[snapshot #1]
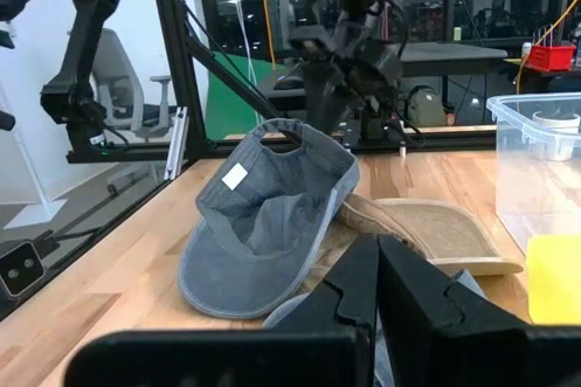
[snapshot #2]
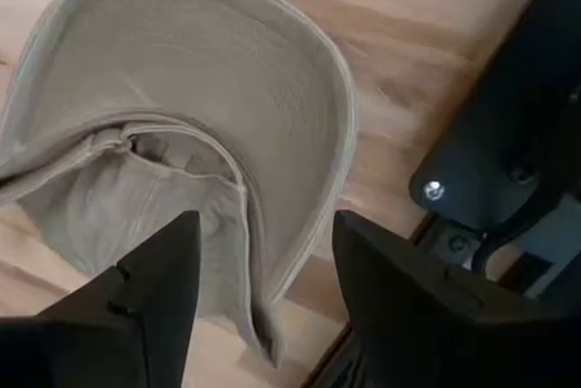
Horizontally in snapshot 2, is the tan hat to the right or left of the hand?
Left.

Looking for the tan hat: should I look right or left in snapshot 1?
Right.

